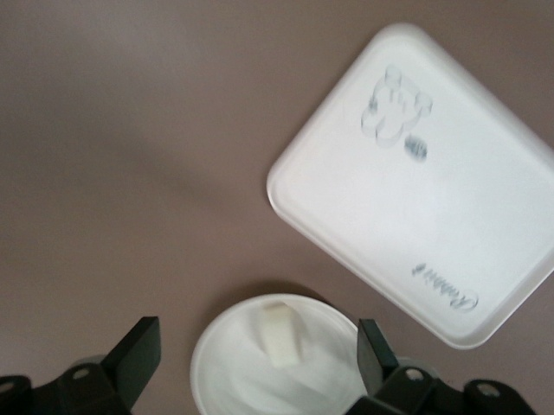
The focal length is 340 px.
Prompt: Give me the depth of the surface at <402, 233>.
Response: 355 mm

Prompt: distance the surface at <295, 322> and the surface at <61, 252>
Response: 260 mm

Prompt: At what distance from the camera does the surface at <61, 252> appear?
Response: 352 mm

